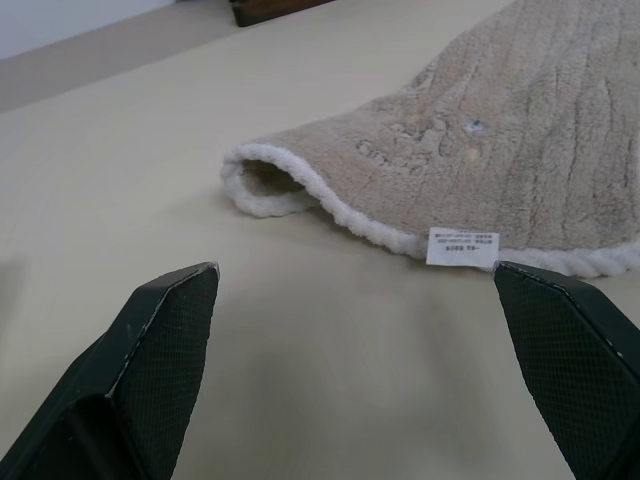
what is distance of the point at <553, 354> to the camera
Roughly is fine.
0.08 m

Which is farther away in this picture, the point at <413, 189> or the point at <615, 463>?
the point at <413, 189>

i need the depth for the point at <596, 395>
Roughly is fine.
0.06 m

